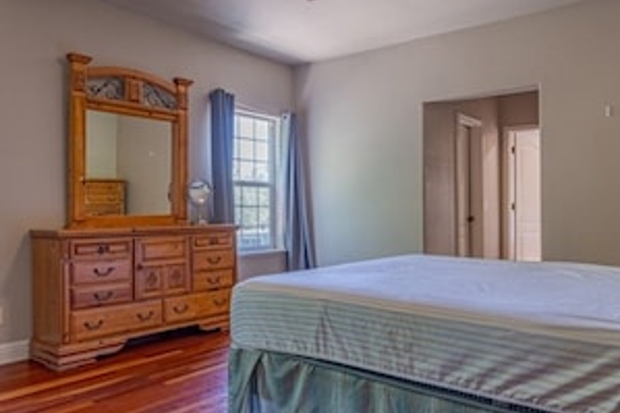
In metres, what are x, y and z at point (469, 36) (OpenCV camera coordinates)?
(1.38, -1.49, 4.84)

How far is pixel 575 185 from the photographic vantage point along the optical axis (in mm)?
4325

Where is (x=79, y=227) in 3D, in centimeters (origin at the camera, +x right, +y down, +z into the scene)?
(-170, 15, 387)

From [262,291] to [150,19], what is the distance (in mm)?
2975

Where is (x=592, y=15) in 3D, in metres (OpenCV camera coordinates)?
(2.11, -1.44, 4.21)

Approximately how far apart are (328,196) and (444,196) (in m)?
1.20

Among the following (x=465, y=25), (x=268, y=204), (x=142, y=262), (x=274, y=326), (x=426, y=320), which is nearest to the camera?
(x=426, y=320)

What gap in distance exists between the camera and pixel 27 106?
3649 millimetres

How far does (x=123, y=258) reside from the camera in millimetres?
3813

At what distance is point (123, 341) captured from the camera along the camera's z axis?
375 cm

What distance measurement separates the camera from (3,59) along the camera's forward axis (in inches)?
139

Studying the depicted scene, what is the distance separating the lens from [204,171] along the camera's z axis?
16.1 ft

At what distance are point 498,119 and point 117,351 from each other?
496 centimetres

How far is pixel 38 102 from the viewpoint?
3.70m

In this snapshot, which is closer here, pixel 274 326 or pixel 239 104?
pixel 274 326

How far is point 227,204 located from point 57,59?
6.20ft

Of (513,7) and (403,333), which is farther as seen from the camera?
(513,7)

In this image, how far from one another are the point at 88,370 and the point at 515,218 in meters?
5.05

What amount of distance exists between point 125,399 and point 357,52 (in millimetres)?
4010

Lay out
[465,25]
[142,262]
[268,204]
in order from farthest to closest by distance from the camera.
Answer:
[268,204]
[465,25]
[142,262]

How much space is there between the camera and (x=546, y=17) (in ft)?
14.5

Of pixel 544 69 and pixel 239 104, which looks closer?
pixel 544 69

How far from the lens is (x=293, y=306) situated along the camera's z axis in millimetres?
2336
